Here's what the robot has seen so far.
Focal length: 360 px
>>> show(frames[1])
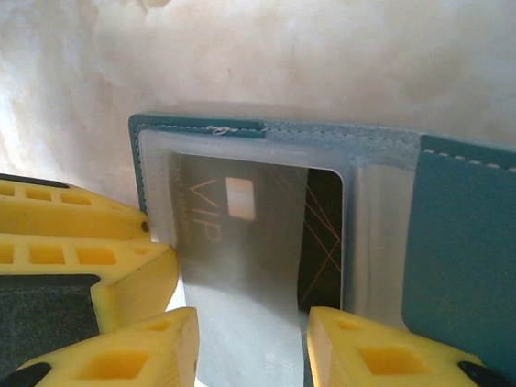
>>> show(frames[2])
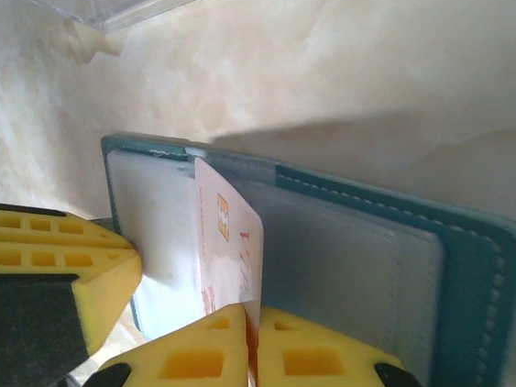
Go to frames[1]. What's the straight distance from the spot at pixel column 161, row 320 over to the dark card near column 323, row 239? The distance is about 4.2 centimeters.
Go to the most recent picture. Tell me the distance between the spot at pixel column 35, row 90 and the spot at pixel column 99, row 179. roughly 7.3 centimeters
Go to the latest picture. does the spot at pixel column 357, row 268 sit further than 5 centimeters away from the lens yes
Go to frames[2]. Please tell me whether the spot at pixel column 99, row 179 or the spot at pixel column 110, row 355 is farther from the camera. Looks like the spot at pixel column 110, row 355.
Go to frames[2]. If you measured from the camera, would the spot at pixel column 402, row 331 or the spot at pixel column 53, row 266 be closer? Going with the spot at pixel column 402, row 331.
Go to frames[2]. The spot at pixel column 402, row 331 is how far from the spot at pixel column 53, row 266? My estimate is 11.8 centimeters.
